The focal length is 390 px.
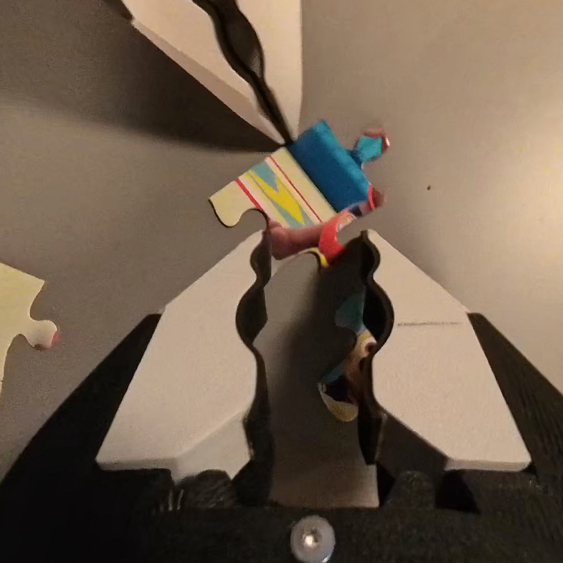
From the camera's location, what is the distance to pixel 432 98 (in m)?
0.152

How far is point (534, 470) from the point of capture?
59 mm

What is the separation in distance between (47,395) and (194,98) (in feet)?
0.458

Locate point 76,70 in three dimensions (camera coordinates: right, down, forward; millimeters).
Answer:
(-93, -97, 186)

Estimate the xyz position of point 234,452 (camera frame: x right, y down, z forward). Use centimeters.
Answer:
(-0.8, 3.1, 7.3)

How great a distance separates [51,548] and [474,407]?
6.9cm

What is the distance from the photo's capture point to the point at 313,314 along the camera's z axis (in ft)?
0.505

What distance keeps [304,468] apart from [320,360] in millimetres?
40

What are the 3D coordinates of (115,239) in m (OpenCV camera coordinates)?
(-0.069, -0.018, 0.174)

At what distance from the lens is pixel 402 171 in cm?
15.2

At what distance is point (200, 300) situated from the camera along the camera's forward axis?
0.102 m

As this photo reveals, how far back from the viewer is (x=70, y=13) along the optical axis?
189mm

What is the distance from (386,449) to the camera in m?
0.072

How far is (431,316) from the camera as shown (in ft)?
0.298

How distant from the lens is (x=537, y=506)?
5.5 centimetres
